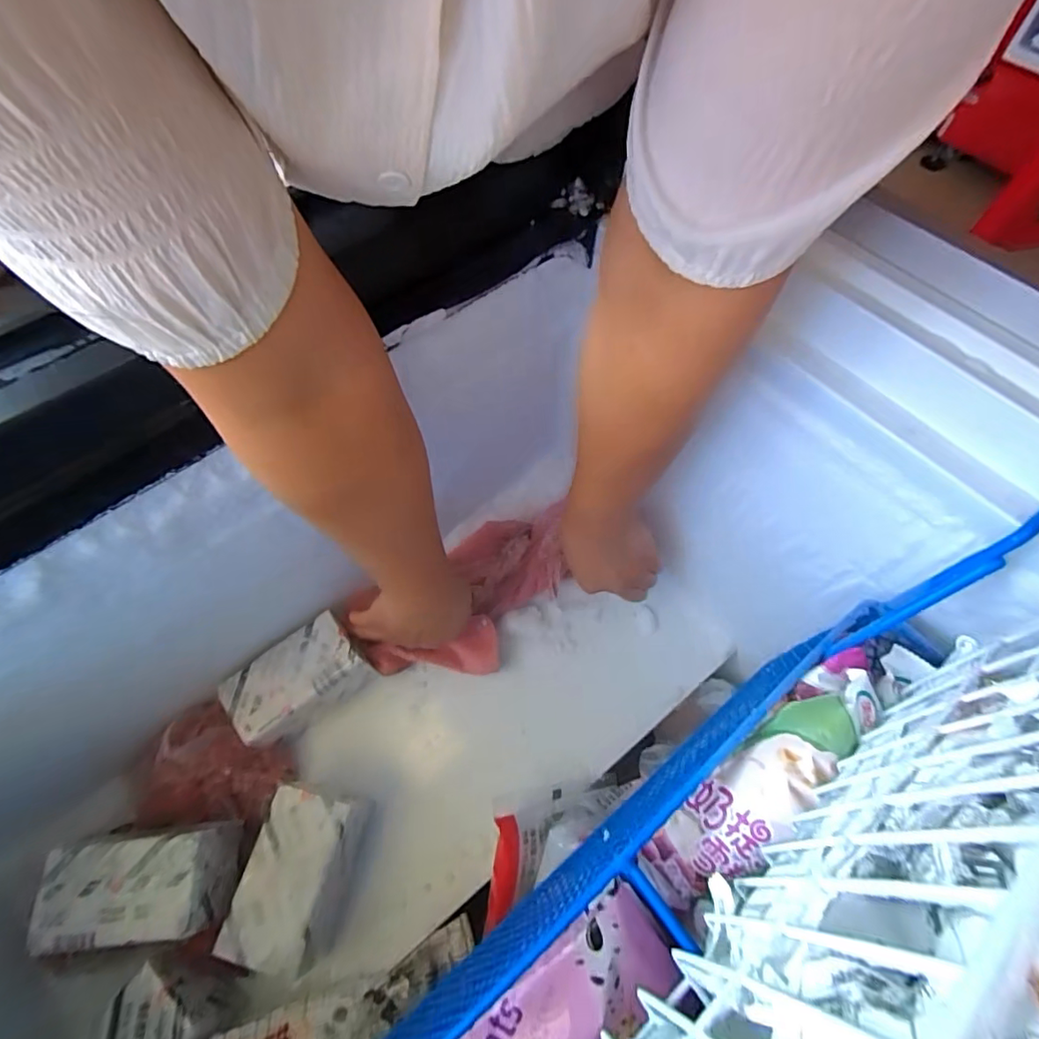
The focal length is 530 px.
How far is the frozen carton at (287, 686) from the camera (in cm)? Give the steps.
Edges: (233, 728), (354, 642)
True size ≈ 14.2 cm
Apparent size = √((354 - 233)² + (728 - 642)²) = 148 px
Depth = focal length · true size / apparent size = 530 · 14.2 / 148 = 50.9 cm
